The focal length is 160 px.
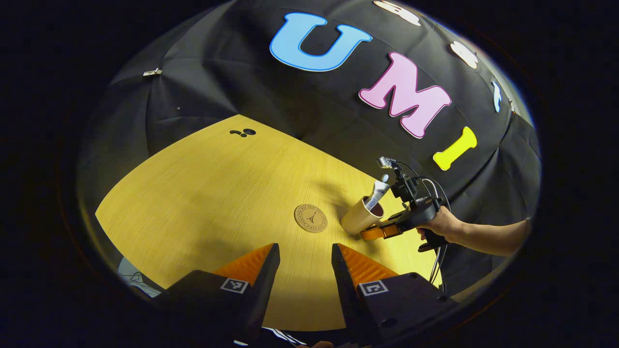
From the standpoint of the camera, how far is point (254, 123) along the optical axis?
637 mm

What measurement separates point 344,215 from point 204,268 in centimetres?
36.6

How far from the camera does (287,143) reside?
0.625 m

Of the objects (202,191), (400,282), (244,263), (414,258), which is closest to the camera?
(400,282)

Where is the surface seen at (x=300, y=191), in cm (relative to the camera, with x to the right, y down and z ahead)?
(-2.6, 3.8, 43.9)

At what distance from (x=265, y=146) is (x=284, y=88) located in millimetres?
288

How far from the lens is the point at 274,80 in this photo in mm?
496

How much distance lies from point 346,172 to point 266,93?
52.2 cm

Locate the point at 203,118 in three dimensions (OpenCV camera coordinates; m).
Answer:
(-0.519, -0.336, 0.572)

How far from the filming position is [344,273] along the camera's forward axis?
92 mm

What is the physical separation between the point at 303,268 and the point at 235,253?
0.137m

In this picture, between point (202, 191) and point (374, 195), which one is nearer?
point (202, 191)

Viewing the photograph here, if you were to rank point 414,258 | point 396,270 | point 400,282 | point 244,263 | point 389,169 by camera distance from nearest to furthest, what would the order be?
1. point 400,282
2. point 244,263
3. point 396,270
4. point 414,258
5. point 389,169

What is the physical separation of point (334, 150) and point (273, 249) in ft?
2.062

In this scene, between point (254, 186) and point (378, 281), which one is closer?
point (378, 281)

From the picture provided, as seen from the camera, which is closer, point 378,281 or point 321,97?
point 378,281

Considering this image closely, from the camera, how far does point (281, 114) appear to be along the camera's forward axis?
0.616m

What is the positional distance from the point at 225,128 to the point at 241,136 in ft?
0.275

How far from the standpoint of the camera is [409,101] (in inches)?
17.73

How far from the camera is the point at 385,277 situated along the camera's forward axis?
0.260 feet

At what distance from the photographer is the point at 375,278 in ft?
0.262

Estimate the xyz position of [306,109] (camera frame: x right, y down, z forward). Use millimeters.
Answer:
(-14, -326, 580)

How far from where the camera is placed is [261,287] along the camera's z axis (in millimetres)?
73
